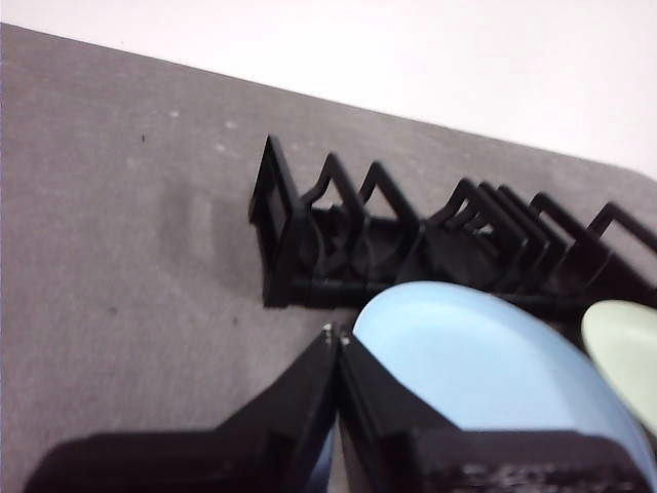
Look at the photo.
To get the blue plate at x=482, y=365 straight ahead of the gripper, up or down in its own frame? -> down
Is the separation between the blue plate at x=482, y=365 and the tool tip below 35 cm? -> yes
